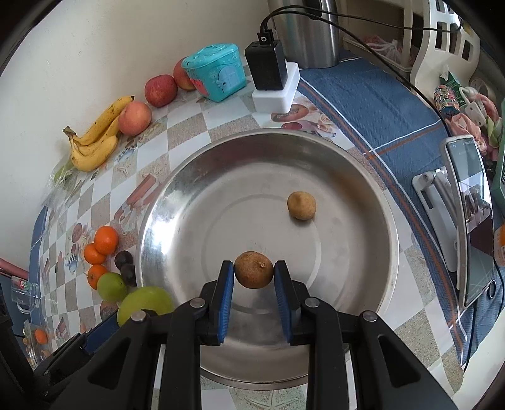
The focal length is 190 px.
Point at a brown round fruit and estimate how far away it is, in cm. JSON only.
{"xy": [254, 269], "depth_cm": 11.6}
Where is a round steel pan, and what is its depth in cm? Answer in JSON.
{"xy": [372, 196], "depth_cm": 13.4}
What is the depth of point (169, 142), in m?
0.26
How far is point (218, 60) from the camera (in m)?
0.21
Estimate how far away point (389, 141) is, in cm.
17.7
